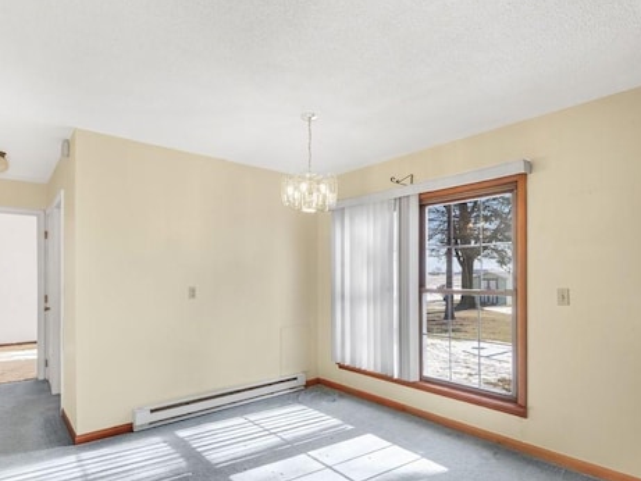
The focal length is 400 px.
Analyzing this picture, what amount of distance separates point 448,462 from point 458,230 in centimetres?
191

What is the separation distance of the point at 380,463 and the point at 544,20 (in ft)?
9.18

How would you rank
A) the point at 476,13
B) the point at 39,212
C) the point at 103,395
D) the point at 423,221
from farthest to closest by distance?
1. the point at 39,212
2. the point at 423,221
3. the point at 103,395
4. the point at 476,13

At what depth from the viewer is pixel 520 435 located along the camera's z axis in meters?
3.05

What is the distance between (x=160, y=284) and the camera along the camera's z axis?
359 centimetres

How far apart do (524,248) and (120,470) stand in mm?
3332

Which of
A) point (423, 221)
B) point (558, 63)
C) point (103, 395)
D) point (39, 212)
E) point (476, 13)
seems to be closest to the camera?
point (476, 13)

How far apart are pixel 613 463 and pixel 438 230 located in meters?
2.11

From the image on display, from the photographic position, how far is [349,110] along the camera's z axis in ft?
9.63

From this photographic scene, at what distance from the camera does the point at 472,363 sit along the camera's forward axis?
3.56m

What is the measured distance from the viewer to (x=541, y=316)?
302 cm

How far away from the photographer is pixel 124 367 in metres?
3.31

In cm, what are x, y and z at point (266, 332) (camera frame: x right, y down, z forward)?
(-61, 102, 436)

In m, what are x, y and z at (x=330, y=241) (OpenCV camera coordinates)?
(0.10, 0.02, 4.75)

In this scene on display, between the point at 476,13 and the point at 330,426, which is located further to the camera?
the point at 330,426

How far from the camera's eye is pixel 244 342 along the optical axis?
415 cm

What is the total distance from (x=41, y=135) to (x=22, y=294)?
532cm

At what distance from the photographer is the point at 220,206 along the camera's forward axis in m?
4.08

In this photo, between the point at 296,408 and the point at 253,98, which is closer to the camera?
the point at 253,98

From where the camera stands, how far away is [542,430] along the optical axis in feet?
9.64

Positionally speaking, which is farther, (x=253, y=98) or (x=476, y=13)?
(x=253, y=98)

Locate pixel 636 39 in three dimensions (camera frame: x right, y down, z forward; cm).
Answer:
(157, -100, 215)

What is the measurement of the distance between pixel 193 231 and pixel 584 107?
3.28 metres
